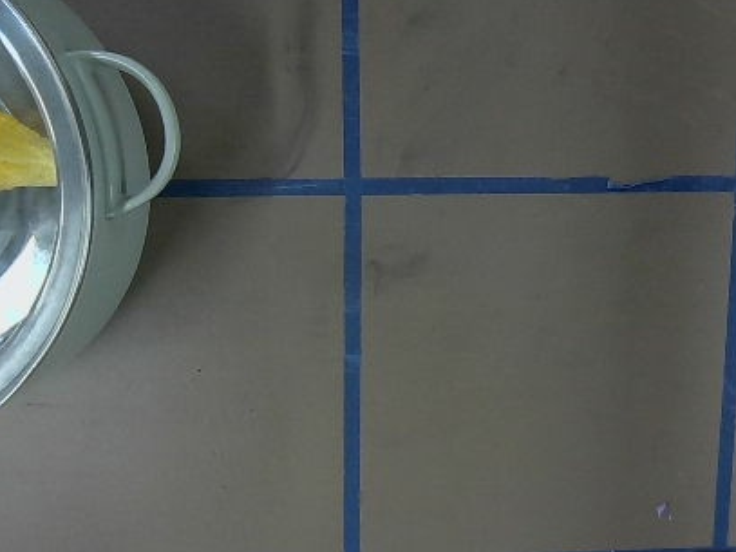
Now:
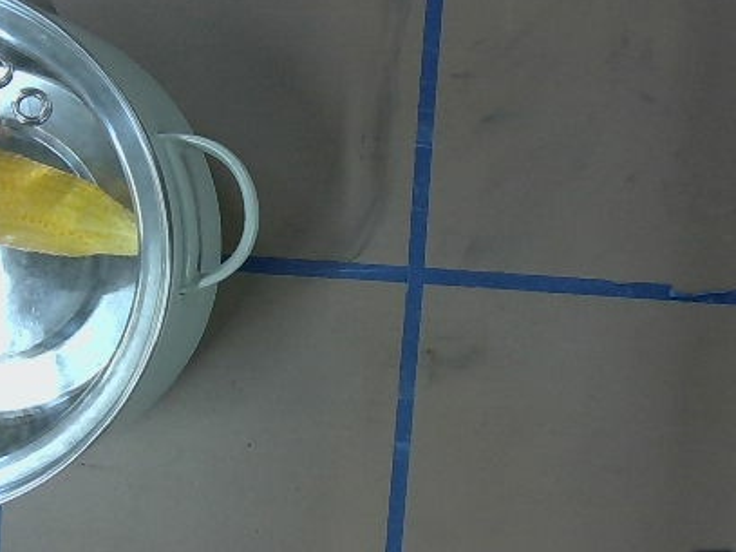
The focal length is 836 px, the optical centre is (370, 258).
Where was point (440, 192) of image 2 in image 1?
[371, 100]
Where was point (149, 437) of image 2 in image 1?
[96, 371]
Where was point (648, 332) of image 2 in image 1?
[588, 225]
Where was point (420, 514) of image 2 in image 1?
[376, 424]
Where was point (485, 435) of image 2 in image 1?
[434, 340]
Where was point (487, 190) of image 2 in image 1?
[418, 94]
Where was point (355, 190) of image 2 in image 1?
[284, 104]
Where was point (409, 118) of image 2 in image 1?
[333, 25]
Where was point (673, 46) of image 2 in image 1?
out of view
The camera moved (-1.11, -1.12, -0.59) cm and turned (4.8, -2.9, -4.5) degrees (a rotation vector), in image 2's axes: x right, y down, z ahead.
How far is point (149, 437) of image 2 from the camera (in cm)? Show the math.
Same point in image 1: (96, 371)
Lens distortion: small
With the camera's turn undone = (96, 371) rotated by (-4.8, 2.9, 4.5) degrees = (128, 421)
Disparity in x = 128 - 149 = -21 px
Pixels from centre = 128 - 370 = -242 px
Depth = (focal length × move right - pixels from centre × move ahead) / disparity = (836 × (-1.11) - (-242) × (-0.59)) / (-21) = (-927.96 - 142.78) / (-21) = -1070.74 / (-21) = 51.0 cm
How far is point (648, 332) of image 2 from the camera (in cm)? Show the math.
Same point in image 1: (588, 225)
Lens distortion: small
With the camera's turn undone = (588, 225) rotated by (-4.8, 2.9, 4.5) degrees = (633, 314)
Disparity in y = 314 - 332 = -18 px
Pixels from centre = 314 - 258 = 56 px
Depth = (focal length × move down - pixels from centre × move ahead) / disparity = (836 × (-1.12) - 56 × (-0.59)) / (-18) = (-936.32 - (-33.04)) / (-18) = -903.28 / (-18) = 50.2 cm
